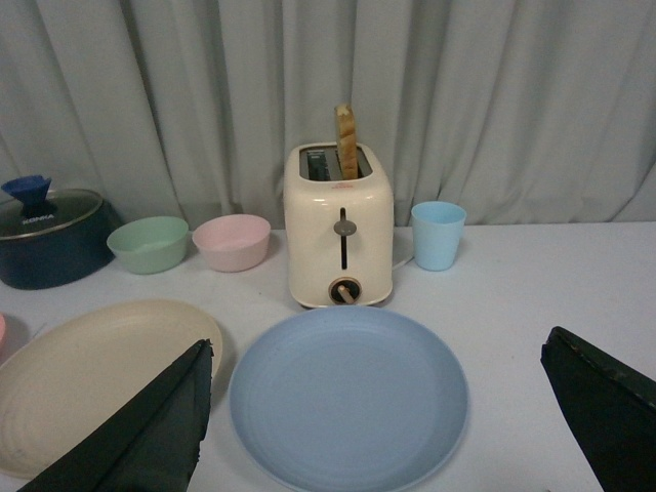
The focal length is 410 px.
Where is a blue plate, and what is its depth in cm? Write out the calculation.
Location: (350, 397)
Edge pixels: (230, 398), (467, 398)
Apparent span = 467 - 230 = 237 px
Physical span: about 21.7 cm
Distance = focal length * physical span / apparent span = 410 * 21.7 / 237 = 37.5 cm
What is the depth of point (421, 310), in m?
0.516
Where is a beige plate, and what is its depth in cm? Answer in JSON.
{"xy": [92, 379], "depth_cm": 42.1}
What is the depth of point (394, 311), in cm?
51.5
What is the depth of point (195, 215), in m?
0.675
